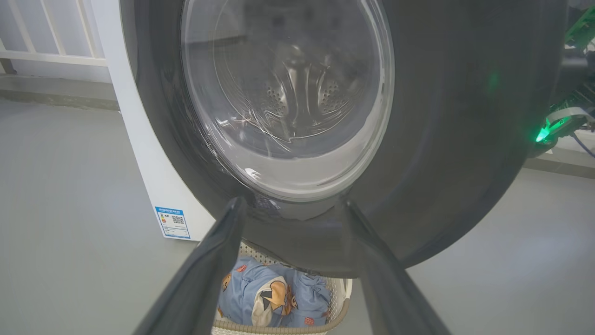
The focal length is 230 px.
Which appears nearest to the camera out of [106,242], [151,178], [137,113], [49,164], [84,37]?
[137,113]

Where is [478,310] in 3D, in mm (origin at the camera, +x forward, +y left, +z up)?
(529, -432, -349)

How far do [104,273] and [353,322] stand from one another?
0.552 metres

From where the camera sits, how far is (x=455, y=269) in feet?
2.030

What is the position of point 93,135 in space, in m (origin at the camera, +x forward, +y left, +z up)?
(0.949, 0.860, 0.119)

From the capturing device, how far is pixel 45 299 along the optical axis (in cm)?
43.1

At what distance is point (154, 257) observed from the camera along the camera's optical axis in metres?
0.542

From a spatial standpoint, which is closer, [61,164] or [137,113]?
[137,113]

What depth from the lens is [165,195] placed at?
19.38 inches

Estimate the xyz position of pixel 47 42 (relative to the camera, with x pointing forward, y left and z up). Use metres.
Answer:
(1.007, 1.168, 0.574)

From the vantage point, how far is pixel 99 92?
1.150m

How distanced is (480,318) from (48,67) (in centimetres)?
207.4

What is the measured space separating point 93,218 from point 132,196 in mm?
112

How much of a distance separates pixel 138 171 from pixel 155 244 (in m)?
0.340

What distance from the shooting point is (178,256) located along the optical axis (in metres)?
0.551

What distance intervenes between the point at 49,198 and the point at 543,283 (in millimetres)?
1442

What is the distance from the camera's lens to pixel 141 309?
447 mm

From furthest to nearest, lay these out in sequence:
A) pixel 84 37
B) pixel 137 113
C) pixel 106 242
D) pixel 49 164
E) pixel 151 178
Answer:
pixel 84 37, pixel 49 164, pixel 106 242, pixel 151 178, pixel 137 113

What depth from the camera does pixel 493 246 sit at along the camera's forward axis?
70.5 centimetres

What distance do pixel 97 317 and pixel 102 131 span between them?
84.7 cm

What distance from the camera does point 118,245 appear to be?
21.83 inches

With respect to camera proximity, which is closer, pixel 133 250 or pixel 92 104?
pixel 133 250

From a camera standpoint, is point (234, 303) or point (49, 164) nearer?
point (234, 303)
